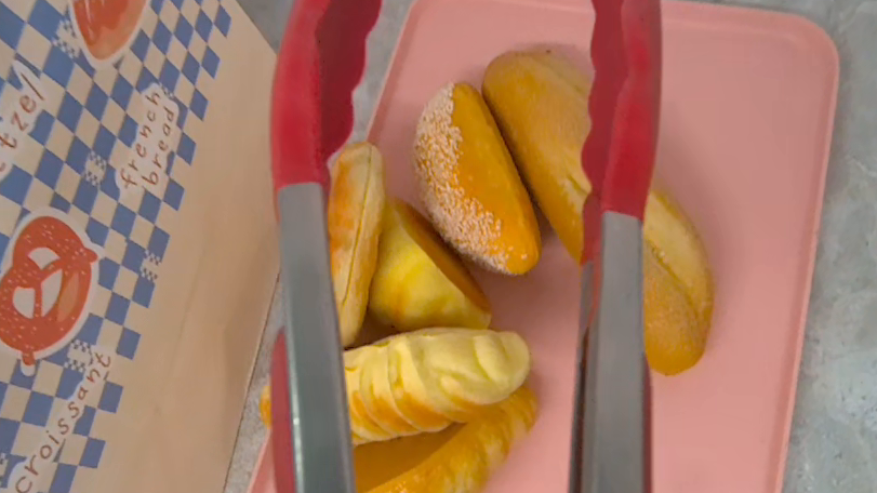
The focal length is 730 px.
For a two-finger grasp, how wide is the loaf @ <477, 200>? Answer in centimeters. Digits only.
5.2

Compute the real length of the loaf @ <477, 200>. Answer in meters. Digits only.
0.101

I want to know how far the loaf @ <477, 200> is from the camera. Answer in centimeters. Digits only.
37.7

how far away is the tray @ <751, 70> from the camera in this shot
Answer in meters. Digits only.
0.434

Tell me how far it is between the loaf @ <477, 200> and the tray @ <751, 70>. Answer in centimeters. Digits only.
19.1

